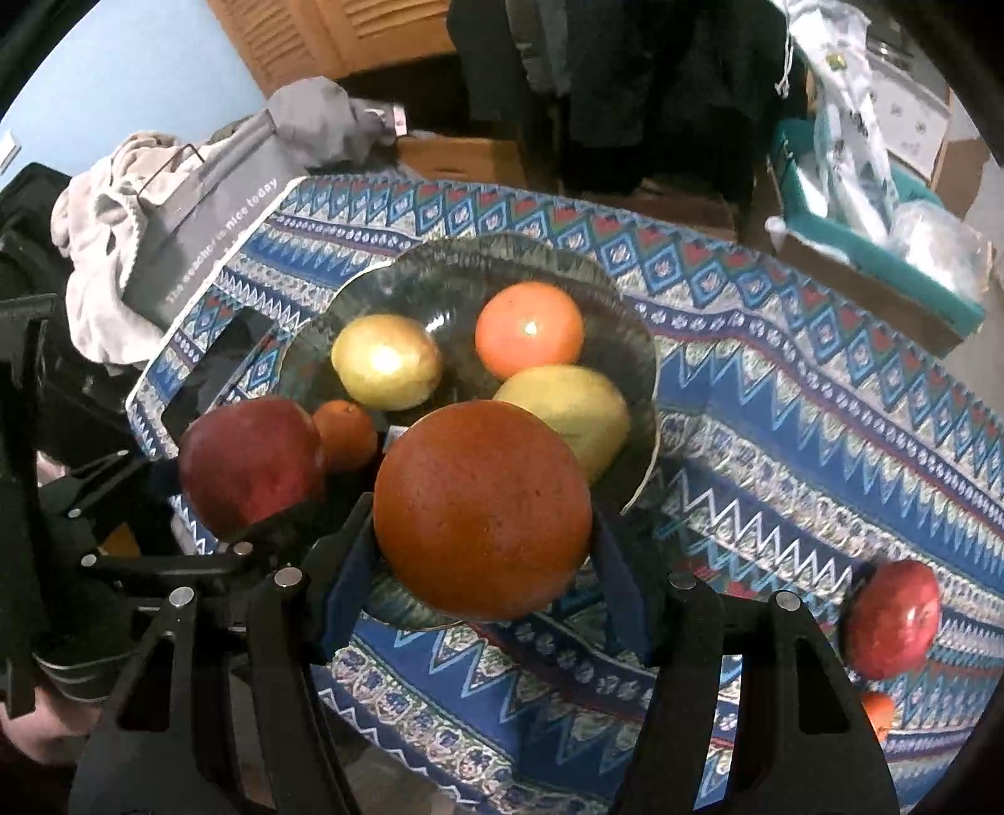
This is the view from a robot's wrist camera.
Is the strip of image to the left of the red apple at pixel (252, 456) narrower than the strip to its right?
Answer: Yes.
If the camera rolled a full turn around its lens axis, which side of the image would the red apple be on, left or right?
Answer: Left.
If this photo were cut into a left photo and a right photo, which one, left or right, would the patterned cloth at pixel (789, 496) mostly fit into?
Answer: Right.
